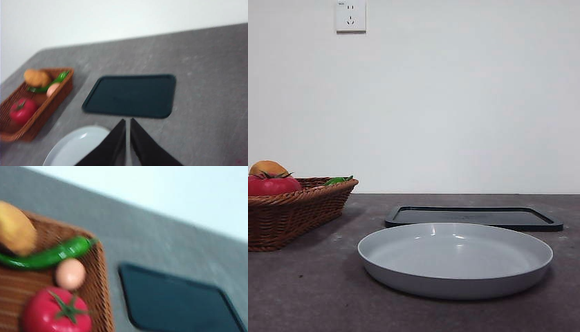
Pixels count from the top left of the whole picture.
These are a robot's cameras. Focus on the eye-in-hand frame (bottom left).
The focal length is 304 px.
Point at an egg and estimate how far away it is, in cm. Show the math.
Pixel: (70, 274)
Edges: (55, 274), (85, 274)
Size in the image = 85 - 55 = 30 px
Physical size ≈ 4.4 cm
Depth = focal length * physical size / size in the image = 304 * 4.4 / 30 = 44.6 cm
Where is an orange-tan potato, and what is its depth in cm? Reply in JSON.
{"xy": [9, 226], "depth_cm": 39.8}
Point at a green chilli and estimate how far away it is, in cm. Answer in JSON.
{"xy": [43, 256], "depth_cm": 46.0}
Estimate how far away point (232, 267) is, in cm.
80.3
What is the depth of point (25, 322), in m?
0.36
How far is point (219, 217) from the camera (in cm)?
89.7
